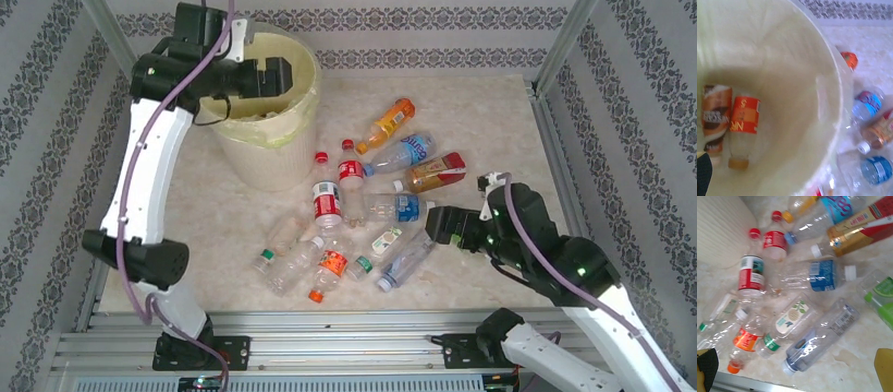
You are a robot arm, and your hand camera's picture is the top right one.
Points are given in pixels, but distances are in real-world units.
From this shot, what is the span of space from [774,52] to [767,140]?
0.227 meters

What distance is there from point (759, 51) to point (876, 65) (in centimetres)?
46.3

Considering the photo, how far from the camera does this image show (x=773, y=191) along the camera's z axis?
6.37 inches

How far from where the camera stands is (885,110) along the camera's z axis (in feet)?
1.901

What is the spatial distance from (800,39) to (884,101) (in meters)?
0.456

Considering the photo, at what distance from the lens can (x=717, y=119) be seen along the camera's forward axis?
0.375m

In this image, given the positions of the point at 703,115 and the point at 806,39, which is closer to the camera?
the point at 806,39

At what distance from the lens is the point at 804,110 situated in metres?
0.279

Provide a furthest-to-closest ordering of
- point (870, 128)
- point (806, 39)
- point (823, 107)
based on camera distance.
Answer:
point (870, 128)
point (806, 39)
point (823, 107)

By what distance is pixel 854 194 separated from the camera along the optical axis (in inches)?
18.51

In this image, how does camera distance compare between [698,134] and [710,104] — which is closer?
[710,104]

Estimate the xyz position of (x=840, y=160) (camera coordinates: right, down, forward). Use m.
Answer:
(0.118, 0.164, 0.488)

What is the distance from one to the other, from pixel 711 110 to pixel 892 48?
64.7cm

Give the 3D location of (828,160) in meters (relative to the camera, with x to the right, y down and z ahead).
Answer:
(0.031, 0.057, 0.171)

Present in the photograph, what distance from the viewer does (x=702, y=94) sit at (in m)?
0.383

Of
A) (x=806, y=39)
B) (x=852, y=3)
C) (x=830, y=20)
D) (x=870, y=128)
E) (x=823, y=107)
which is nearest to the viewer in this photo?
(x=823, y=107)

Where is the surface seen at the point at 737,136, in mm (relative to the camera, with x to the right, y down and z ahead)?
(-120, 81, 400)

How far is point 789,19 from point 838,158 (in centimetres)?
38.1

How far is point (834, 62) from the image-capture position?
0.687 ft

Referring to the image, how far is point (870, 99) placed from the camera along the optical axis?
0.490 m

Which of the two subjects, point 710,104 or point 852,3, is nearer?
point 710,104

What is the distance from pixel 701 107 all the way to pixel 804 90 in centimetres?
22.7

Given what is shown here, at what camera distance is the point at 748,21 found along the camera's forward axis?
0.878 feet
